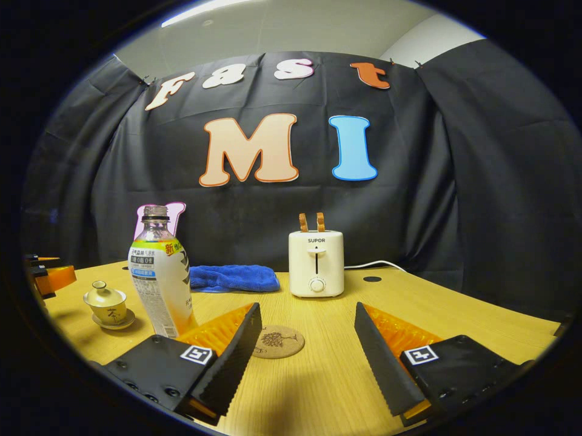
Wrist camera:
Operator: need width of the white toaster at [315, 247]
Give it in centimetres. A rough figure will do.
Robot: About 13 cm.
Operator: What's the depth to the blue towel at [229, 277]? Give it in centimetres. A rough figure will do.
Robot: About 51 cm.
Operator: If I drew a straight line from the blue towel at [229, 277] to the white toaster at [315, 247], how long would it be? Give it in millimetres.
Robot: About 290 mm.
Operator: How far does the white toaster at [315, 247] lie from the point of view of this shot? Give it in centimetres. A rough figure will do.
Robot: About 42 cm.
